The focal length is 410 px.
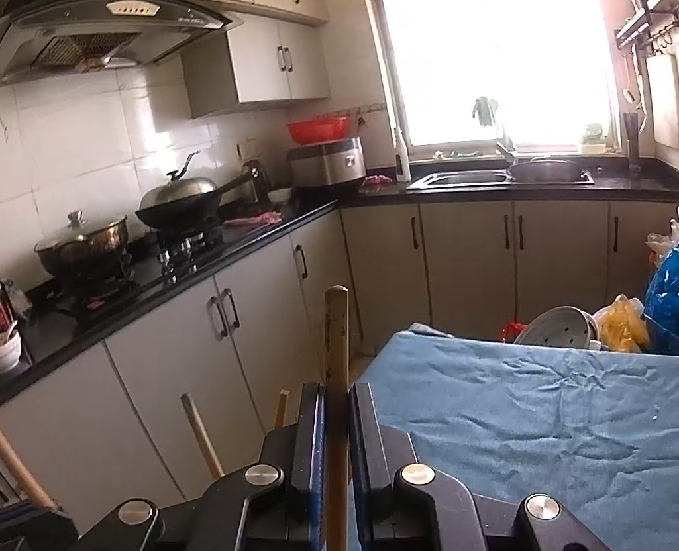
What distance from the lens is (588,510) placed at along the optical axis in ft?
0.951

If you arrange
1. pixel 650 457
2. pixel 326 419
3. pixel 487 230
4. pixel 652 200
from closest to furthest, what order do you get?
pixel 326 419, pixel 650 457, pixel 652 200, pixel 487 230

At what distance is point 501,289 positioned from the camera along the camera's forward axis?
1506 millimetres

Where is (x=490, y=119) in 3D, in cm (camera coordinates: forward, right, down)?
(161.0, 66.4, -68.7)

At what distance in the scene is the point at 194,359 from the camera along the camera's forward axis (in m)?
1.060

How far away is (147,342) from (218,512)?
98.1cm

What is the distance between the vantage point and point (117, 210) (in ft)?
4.504

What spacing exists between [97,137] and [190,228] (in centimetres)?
54.2

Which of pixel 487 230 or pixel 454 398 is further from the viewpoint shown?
pixel 487 230

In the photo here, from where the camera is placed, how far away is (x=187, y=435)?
1.030 metres

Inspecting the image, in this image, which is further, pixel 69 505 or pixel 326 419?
pixel 69 505

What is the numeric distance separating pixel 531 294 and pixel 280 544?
5.171 feet

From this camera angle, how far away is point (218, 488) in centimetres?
7.1

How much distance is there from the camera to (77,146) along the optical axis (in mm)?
1194

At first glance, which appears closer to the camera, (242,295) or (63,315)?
(63,315)

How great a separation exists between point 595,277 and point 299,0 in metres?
1.825

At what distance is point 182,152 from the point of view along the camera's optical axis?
1641 mm

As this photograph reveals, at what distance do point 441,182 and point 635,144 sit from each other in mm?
945

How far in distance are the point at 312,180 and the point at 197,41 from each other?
2.528 ft

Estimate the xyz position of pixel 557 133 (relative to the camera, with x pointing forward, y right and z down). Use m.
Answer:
(1.699, 1.065, -0.699)

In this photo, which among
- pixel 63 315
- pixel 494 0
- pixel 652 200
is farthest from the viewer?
pixel 494 0

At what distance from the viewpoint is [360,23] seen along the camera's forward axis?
186.5 centimetres

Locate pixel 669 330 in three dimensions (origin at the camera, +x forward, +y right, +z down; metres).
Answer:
(0.620, 0.672, 0.105)
